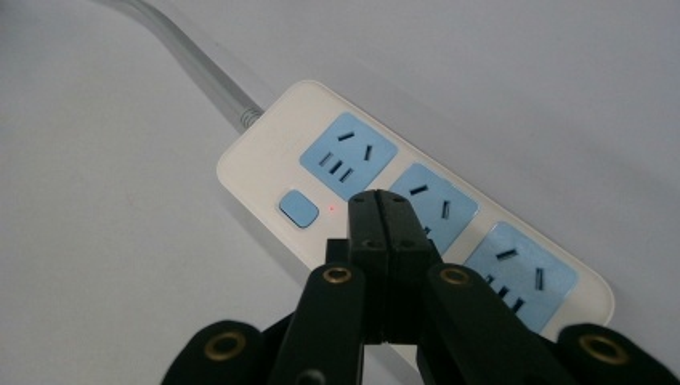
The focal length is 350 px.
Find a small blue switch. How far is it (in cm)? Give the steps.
Position in the image: (295, 206)
Edges: (289, 217), (308, 199)
Size in the image = √((308 - 289)² + (217 - 199)²) = 26 px
Real size ≈ 1.1 cm
Distance = focal length · real size / size in the image = 350 · 1.1 / 26 = 14.8 cm
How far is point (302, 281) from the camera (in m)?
0.170
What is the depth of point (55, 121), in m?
0.239
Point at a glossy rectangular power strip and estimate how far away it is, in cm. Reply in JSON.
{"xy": [318, 153], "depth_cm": 16.0}
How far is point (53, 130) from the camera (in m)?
0.236
